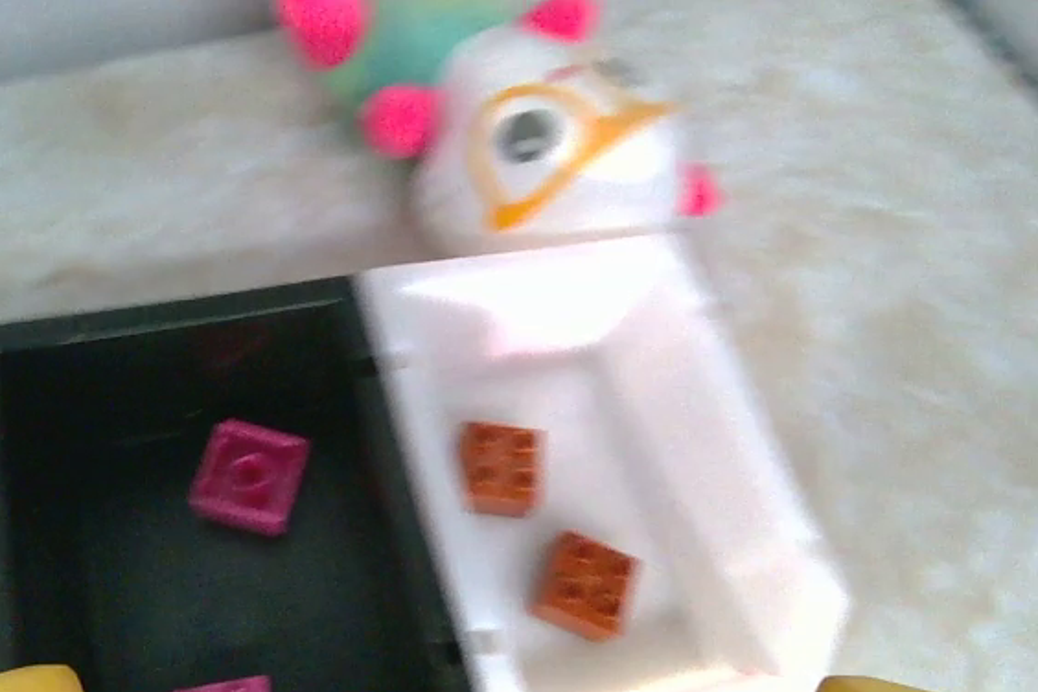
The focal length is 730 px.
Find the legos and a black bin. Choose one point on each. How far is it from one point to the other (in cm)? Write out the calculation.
Legos: at (249, 477), depth ≈ 26.4 cm
Black bin: at (103, 569), depth ≈ 25.9 cm
Offset across the image ≈ 6.1 cm
Depth offset = 26.4 - 25.9 = 0.5 cm
Total distance = sqrt(offset across the image^2 + depth offset^2) = sqrt(6.1^2 + 0.5^2) = 6.1 cm
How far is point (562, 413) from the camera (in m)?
0.318
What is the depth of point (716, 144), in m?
0.405
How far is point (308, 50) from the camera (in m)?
0.320
